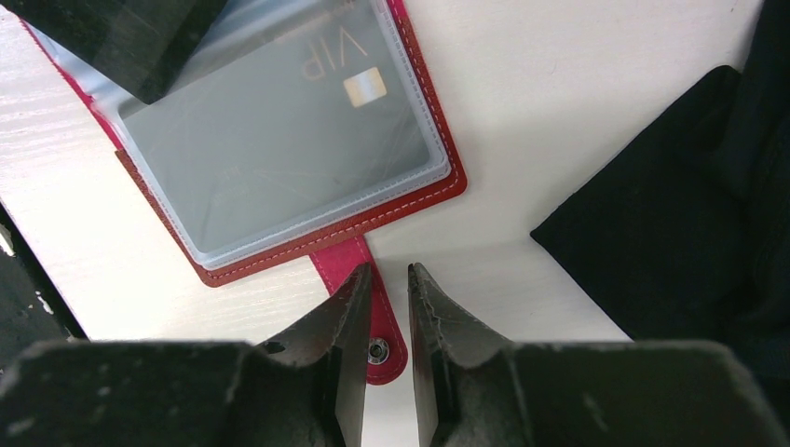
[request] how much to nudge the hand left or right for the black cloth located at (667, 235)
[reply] 9.7 cm right.
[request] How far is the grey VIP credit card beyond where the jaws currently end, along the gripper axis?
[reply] 1.6 cm.
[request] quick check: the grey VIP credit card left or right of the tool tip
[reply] Left.
